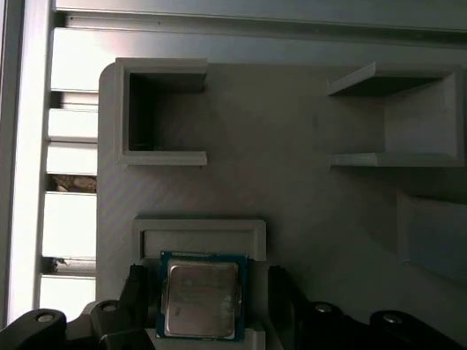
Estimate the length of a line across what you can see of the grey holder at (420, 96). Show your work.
True size ~ 3.7 cm
Edge pixels: (395, 64), (395, 166)
Size in pixels = 166 - 64 = 102 px
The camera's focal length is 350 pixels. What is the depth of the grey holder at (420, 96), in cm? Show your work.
Distance = focal length * true size / size in pixels = 350 * 3.7 / 102 = 12.7 cm
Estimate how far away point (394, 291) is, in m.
0.16
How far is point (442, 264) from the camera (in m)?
0.14
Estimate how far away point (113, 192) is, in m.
0.16
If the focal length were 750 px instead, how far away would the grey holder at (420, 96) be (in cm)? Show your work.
Distance = focal length * true size / size in pixels = 750 * 3.7 / 102 = 27.2 cm
